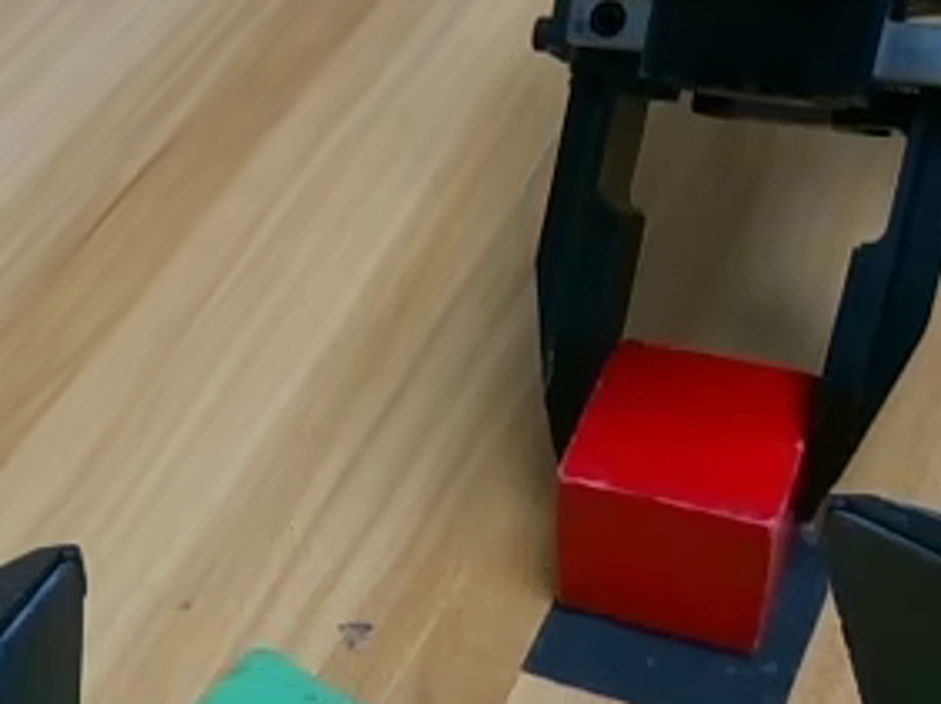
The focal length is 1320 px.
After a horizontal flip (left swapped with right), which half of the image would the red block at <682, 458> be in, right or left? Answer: Left
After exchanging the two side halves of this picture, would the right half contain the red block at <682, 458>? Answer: No
